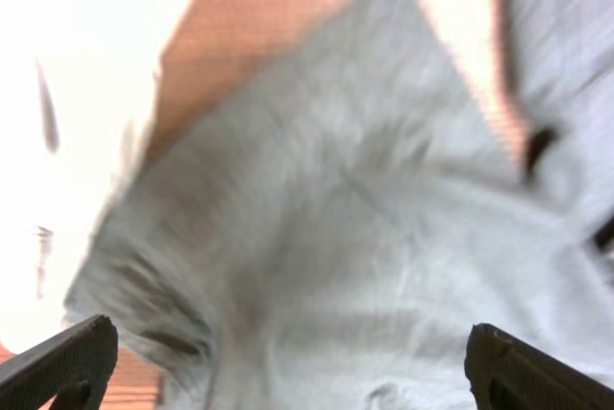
fingertip distance (the grey cloth @ 333,231) - 0.129 meters.
